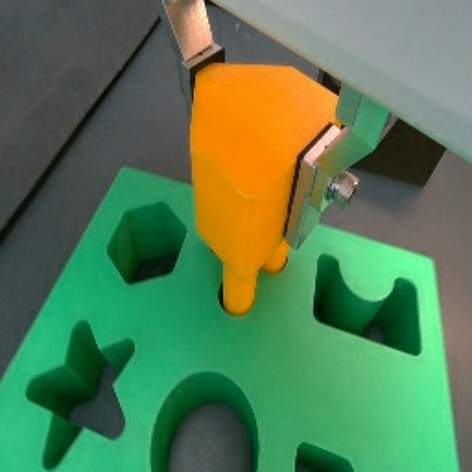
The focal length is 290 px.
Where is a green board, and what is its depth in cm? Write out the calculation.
Location: (338, 362)
Opposite edges: (35, 320), (439, 320)
Size in pixels = 439 - 35 = 404 px
Actual size ≈ 23.6 cm
Distance from the camera = focal length * actual size / size in pixels = 290 * 23.6 / 404 = 16.9 cm
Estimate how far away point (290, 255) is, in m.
0.19
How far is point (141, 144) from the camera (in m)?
0.31
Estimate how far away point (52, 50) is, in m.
0.30
